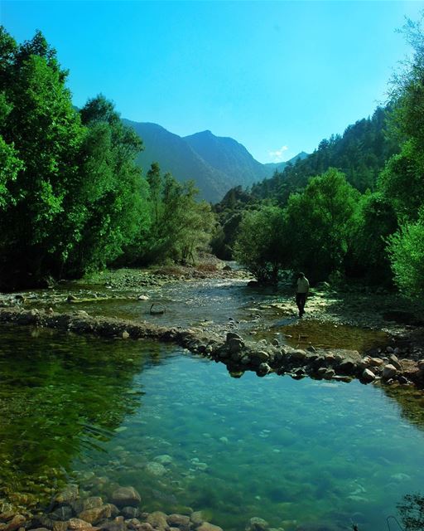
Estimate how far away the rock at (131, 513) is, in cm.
584.4
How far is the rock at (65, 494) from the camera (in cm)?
614.1
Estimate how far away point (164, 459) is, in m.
7.379
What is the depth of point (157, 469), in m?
7.051
